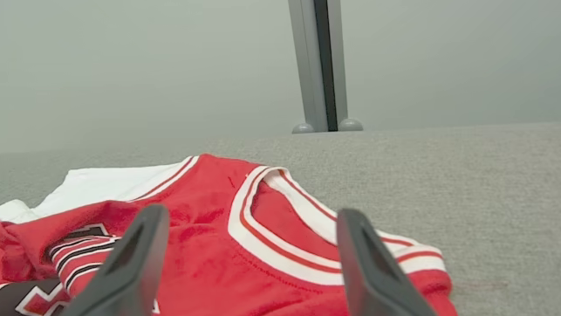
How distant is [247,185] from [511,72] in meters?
0.50

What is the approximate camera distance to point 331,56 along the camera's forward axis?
684 millimetres

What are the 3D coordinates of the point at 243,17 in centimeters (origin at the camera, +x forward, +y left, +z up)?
(67.1, 5.7, 21.3)

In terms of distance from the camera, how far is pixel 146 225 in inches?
3.73

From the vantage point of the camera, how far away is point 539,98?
2.110ft

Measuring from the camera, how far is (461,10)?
615 millimetres

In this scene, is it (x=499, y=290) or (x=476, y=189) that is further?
(x=476, y=189)

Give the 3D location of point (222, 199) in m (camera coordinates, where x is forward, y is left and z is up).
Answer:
(0.307, 0.042, -0.030)

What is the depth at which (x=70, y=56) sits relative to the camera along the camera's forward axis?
2.423ft

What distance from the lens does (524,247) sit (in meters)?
0.23

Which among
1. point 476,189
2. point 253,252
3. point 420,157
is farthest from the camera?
point 420,157

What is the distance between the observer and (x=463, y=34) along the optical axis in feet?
2.06

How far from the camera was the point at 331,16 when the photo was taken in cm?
65.4

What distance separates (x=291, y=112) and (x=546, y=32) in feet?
1.22

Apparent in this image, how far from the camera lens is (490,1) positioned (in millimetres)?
603

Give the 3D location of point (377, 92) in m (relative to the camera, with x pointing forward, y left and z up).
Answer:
(0.694, -0.151, 0.103)

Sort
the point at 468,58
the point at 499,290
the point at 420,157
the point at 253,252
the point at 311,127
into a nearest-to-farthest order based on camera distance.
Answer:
the point at 499,290
the point at 253,252
the point at 420,157
the point at 468,58
the point at 311,127

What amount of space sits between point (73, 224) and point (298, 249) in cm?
13.5

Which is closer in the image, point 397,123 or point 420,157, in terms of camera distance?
point 420,157

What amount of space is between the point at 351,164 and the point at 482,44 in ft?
1.31

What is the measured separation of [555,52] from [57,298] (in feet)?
2.20

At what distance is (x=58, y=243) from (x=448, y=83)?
593 mm
